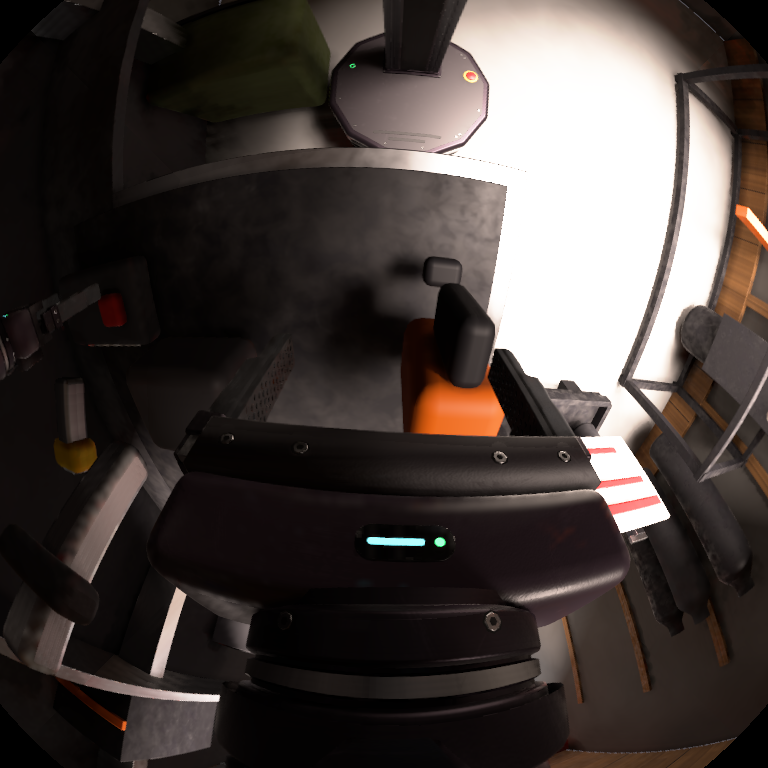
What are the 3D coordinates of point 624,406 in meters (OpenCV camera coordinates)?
(1.638, 0.153, 1.592)

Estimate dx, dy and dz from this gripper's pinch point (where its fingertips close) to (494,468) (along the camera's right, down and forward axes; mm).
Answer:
(22, 37, -94)

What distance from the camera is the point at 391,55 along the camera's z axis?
477 mm

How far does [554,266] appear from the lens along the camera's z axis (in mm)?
1155

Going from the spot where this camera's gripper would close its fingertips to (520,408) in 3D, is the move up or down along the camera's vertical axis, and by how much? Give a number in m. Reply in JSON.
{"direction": "down", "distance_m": 0.027}

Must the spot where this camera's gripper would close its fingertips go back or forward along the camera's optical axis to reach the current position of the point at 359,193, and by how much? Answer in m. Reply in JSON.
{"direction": "forward", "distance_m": 0.174}

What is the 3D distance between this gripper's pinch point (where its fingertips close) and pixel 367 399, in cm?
36.0

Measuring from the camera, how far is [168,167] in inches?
26.39

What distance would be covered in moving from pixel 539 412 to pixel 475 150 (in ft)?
4.157

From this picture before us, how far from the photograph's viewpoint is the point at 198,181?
31.7 centimetres

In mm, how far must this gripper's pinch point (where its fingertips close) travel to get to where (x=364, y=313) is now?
286

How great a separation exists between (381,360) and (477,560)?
1.425 ft

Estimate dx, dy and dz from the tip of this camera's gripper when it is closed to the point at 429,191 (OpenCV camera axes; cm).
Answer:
(5.4, -23.4, 17.0)

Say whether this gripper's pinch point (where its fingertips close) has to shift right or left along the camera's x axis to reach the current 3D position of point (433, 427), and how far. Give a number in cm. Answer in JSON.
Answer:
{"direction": "right", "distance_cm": 3.3}

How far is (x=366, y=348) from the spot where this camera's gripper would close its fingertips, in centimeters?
30.6

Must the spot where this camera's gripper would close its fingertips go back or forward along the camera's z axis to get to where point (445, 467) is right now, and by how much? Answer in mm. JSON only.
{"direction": "back", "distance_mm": 94}

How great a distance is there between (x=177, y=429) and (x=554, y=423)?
425 millimetres

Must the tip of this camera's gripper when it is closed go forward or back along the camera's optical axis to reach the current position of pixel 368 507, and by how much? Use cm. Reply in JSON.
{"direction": "back", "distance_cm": 10.5}

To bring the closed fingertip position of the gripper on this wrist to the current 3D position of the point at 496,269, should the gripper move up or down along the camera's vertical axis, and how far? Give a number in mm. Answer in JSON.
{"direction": "up", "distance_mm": 151}

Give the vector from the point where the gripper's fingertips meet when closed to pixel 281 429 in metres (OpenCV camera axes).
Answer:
(-0.032, 0.028, -0.087)
